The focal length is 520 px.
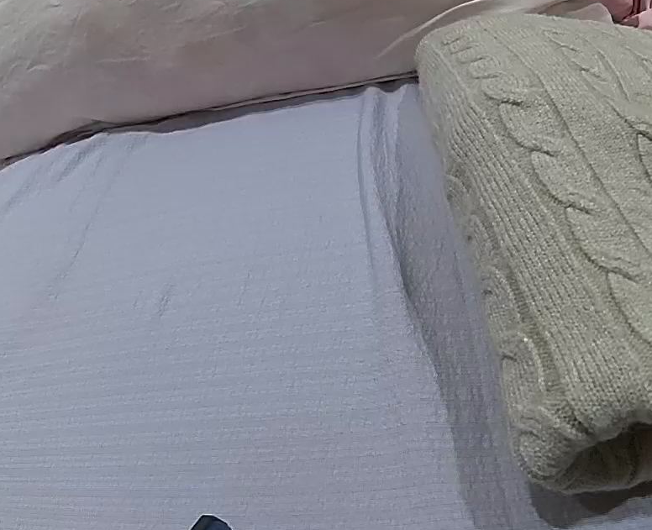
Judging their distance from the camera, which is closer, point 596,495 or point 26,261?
point 596,495

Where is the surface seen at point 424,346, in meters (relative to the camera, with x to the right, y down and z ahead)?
(0.030, 0.025, 0.156)

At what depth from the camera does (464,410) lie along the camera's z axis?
0.445 ft

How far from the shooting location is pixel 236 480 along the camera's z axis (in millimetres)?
134

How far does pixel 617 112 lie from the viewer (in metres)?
0.12

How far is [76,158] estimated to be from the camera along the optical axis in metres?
0.35

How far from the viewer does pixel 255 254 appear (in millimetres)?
209

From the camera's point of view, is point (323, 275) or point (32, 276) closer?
point (323, 275)

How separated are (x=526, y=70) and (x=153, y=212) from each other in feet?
0.61

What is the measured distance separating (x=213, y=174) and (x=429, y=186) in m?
0.12

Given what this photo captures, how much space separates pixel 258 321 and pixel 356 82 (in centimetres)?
20.9

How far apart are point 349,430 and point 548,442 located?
0.209ft

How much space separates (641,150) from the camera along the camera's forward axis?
0.11m

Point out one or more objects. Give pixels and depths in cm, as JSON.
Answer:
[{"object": "lilac bed sheet", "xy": [119, 373], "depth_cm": 17.5}]

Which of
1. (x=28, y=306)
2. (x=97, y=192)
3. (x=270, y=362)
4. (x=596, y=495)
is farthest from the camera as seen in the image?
(x=97, y=192)

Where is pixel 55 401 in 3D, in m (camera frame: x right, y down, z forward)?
(-0.104, 0.044, 0.172)

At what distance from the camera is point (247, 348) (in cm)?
17.1

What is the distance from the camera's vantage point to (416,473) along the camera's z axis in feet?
0.41
